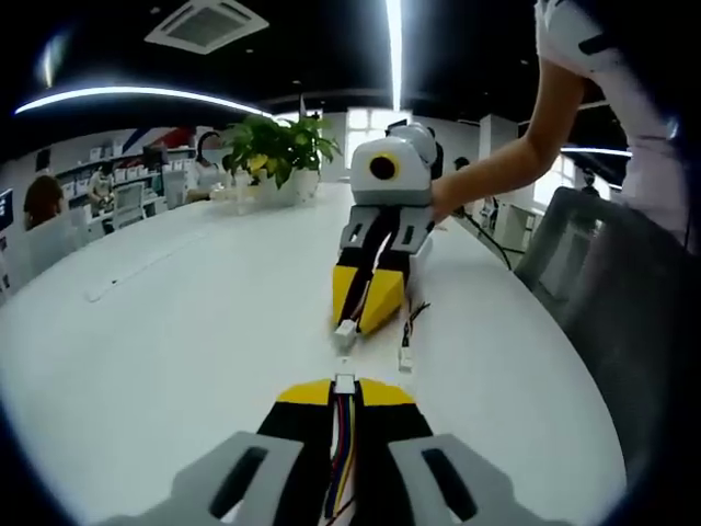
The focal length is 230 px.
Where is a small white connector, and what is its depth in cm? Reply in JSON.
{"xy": [344, 334], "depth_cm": 14.6}
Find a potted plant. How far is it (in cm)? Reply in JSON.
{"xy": [276, 150], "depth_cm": 58.2}
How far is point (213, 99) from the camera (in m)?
3.264
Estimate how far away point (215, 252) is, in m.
0.329
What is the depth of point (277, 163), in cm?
57.8
